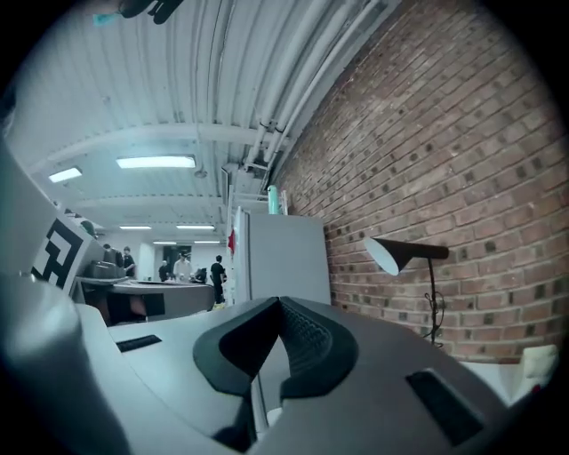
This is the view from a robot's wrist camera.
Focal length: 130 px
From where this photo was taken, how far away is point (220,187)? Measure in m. 2.666 metres
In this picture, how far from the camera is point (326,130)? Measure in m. 0.904 metres
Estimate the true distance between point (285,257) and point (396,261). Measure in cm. 51.2 centimetres
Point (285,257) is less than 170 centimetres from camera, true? Yes
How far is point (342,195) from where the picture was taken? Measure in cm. 79.4 centimetres
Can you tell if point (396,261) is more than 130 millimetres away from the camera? Yes
